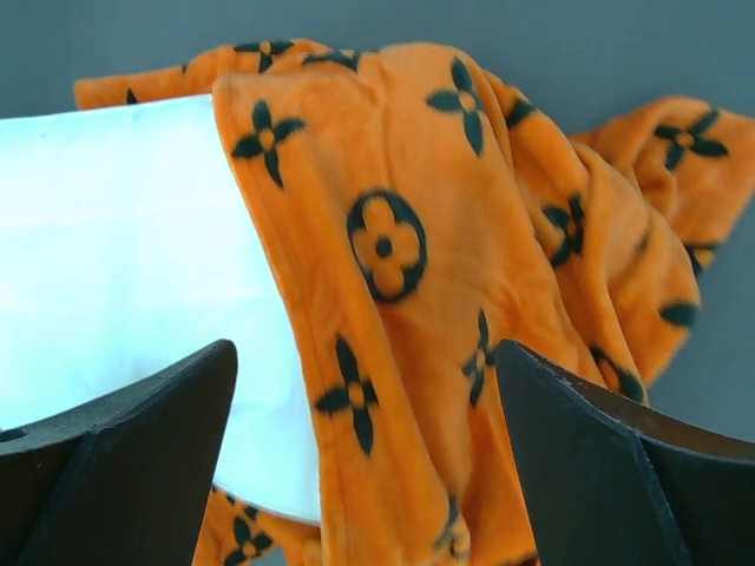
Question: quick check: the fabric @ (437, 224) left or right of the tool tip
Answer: To reach the fabric @ (437, 224), the hand has to go right.

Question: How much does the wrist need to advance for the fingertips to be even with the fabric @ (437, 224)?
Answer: The remaining forward travel before the fingers are even with the fabric @ (437, 224) is 114 millimeters.

